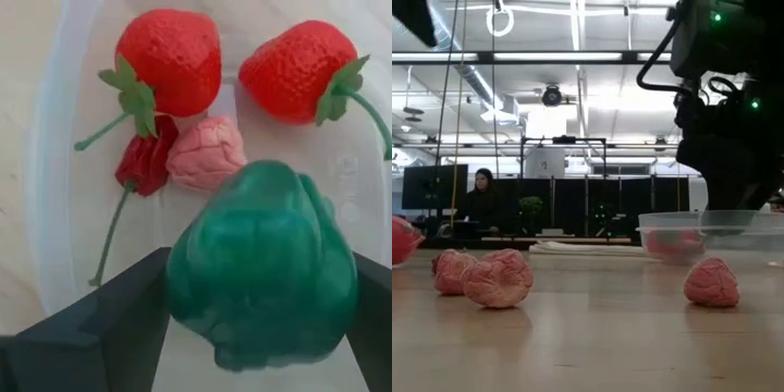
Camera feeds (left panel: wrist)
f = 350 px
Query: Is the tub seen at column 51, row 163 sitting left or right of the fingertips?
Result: left
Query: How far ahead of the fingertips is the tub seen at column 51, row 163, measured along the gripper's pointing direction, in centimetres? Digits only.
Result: 4.0
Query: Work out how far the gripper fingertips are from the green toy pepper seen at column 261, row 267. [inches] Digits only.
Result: 1.5
